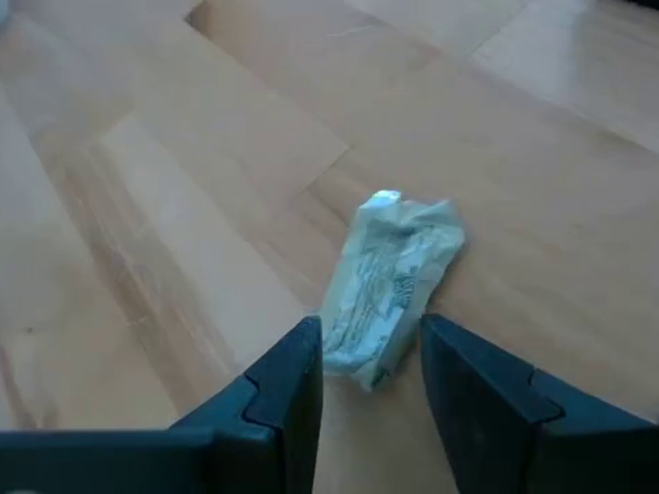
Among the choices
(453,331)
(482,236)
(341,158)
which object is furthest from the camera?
(341,158)

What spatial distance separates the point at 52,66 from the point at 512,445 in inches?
10.52

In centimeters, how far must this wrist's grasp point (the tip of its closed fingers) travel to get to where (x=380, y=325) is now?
0.3

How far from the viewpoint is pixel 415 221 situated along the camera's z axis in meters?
0.119

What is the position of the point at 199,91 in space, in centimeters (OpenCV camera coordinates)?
(-5.3, -6.3, 18.0)

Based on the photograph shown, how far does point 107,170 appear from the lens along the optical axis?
176 mm

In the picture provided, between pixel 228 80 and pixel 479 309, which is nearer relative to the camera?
pixel 479 309

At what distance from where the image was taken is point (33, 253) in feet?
0.555

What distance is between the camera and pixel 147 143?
17.6 centimetres

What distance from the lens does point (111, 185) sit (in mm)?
172

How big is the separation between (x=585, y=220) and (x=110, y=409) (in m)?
0.139

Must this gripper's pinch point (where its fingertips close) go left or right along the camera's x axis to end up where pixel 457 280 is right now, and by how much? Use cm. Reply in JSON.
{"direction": "right", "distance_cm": 2.3}

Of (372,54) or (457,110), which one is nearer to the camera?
(457,110)

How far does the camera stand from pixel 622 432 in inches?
1.70

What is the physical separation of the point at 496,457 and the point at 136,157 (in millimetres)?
162

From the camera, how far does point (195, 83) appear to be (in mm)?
184

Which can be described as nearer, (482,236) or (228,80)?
(482,236)

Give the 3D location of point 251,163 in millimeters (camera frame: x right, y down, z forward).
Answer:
(-27, -28, 153)

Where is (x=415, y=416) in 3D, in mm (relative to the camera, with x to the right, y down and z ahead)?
(20, 39, 102)

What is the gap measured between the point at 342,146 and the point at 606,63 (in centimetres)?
7.9

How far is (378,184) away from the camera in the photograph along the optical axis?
13.3 centimetres

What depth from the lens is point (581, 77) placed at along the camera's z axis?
12.7 cm

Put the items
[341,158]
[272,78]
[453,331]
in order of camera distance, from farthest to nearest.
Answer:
[272,78]
[341,158]
[453,331]

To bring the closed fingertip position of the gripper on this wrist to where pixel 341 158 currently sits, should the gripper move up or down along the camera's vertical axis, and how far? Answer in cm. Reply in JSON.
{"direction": "up", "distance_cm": 4.8}

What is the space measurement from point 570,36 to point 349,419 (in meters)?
0.128

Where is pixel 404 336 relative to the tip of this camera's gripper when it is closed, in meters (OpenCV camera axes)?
(0.009, 0.002, -0.001)

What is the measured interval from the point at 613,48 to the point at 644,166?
0.041m
